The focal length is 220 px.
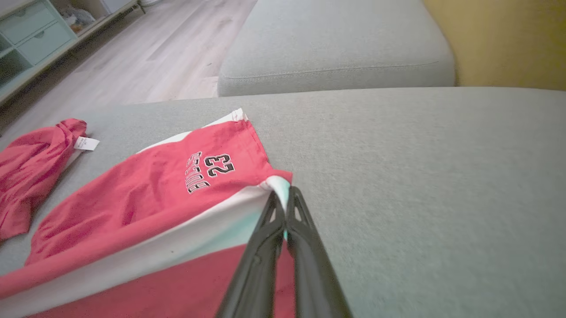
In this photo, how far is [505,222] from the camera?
192 millimetres

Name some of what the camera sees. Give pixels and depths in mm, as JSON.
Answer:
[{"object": "wooden floor", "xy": [145, 53], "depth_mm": 1650}]

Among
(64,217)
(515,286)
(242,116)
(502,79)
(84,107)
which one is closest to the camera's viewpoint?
(515,286)

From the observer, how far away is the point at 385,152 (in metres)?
0.26

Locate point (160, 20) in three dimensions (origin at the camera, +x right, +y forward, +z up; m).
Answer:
(-1.217, 2.104, 1.564)

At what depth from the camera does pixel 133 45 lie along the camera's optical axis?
1.81m

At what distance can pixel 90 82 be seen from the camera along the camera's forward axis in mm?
1517

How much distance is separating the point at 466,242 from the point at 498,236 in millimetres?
29

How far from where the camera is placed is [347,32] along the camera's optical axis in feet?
1.62

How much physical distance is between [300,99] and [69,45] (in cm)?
241.5

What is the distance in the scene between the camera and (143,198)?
0.25m

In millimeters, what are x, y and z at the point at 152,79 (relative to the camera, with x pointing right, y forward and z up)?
(-826, 1356, 620)

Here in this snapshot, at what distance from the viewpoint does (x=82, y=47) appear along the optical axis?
2.08 meters

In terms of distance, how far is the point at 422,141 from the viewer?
0.26m

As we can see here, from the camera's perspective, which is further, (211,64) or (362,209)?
(211,64)

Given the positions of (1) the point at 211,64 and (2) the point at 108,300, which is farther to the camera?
(1) the point at 211,64

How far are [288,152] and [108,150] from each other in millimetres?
309

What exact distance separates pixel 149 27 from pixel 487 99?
2692 millimetres
